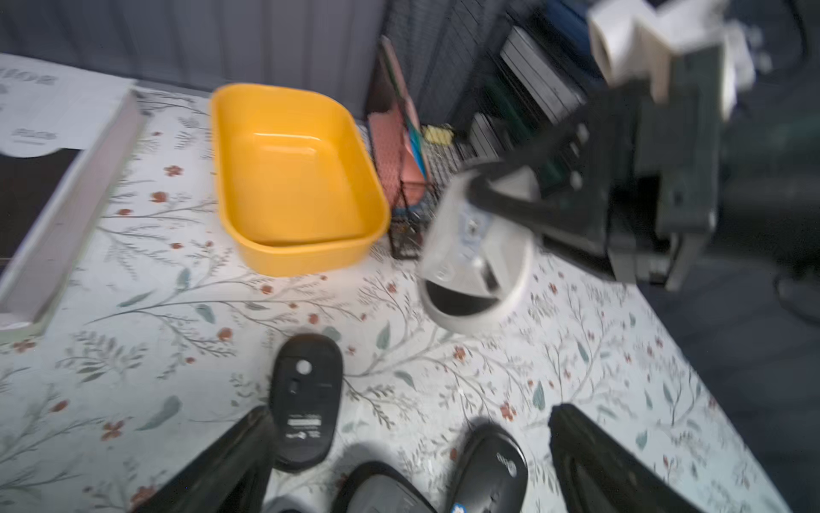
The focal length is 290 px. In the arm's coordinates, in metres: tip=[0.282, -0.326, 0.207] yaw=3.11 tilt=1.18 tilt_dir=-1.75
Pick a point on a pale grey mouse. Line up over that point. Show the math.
Pale grey mouse: at (477, 262)
Going straight down, the gripper lands at: (330, 470)
Offset right in the image ≈ 0.039 m
Offset up in the image ≈ 0.072 m
Image right, in the arm's axes = (cos(yaw), sin(yaw)) = (cos(3.11), sin(3.11)) = (-1.000, 0.032)
Image up, in the arm's axes = (-sin(yaw), cos(yaw)) = (-0.032, -1.000)
Move = offset right × image right + offset up × image up = 0.039 × (-1.000, 0.032) + 0.072 × (-0.032, -1.000) = (-0.041, -0.071) m
Goal = tip + move = (0.282, -0.326) + (-0.041, -0.071) = (0.241, -0.397) m
Length of the move = √((-0.041)² + (-0.071)²) = 0.082 m
Lined up before moving (within 0.02 m)? 0.082 ≥ 0.02, so no
